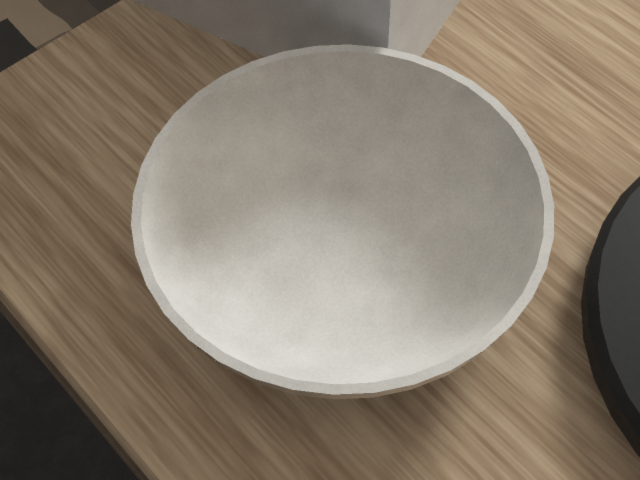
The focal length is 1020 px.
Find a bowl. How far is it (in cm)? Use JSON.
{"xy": [342, 221], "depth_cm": 34.0}
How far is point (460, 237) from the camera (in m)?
0.333
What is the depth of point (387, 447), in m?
0.301
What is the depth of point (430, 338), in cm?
31.0
